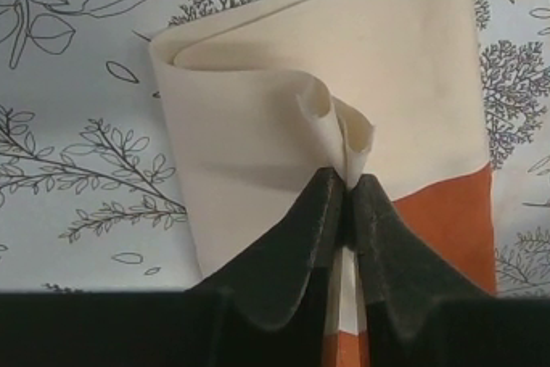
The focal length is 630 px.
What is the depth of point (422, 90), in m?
0.187
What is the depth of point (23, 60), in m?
0.140
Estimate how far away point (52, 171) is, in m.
0.157
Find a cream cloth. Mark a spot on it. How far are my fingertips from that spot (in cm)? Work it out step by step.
Where the fingertips would meet: at (346, 187), depth: about 14.9 cm
Cream cloth: at (349, 68), depth: about 17.5 cm
Ahead = object depth - fingertip depth = 17.5 - 14.9 = 2.6 cm
Right of the fingertips: about 0.1 cm
Down from the fingertips: about -3.0 cm
Straight-line distance = sqrt(ahead^2 + right^2 + down^2) = sqrt(2.6^2 + 0.1^2 + (-3.0)^2) = 4.0 cm
